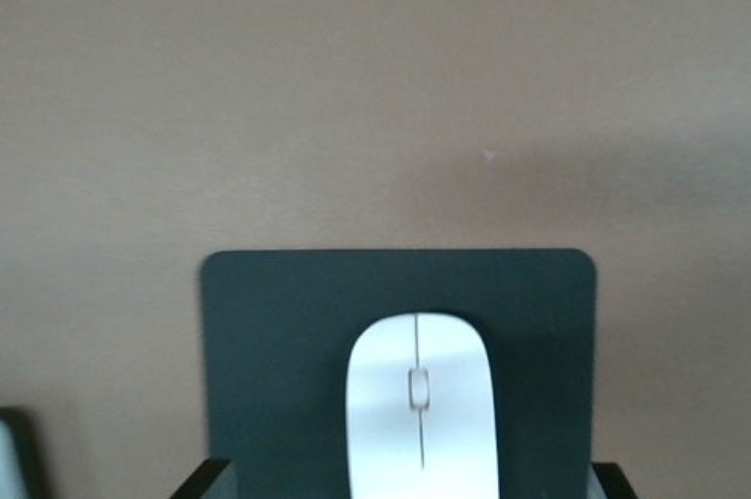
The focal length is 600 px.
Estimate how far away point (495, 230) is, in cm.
24.6
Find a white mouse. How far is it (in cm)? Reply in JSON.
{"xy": [418, 393], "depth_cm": 22.9}
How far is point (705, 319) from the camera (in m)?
0.252
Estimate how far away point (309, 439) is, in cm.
25.3
